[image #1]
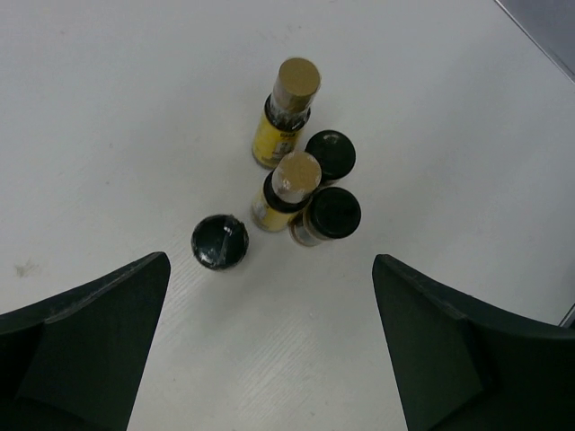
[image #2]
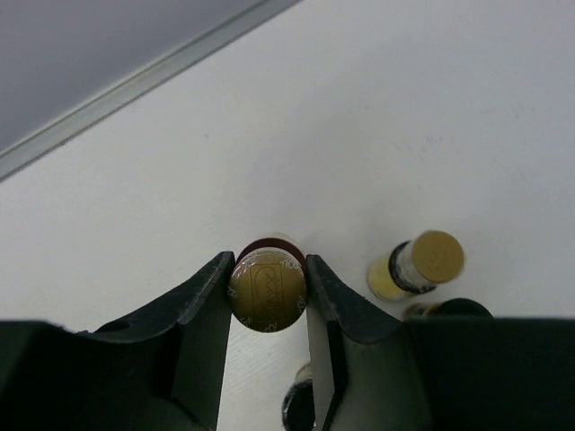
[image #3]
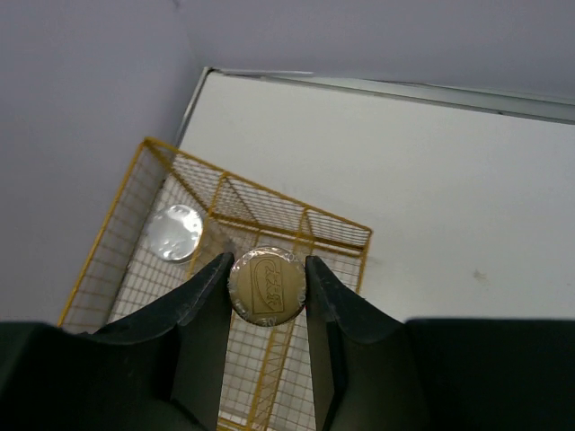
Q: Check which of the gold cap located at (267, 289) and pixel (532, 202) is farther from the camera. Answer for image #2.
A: Pixel (532, 202).
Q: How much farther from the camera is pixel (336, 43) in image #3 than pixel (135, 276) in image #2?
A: 7.8 in.
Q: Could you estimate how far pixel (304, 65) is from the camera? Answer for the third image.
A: Approx. 24.5 in.
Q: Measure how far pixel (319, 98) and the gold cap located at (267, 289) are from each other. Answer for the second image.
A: Approx. 12.5 in.
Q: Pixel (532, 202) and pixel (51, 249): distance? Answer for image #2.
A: Approx. 19.6 in.
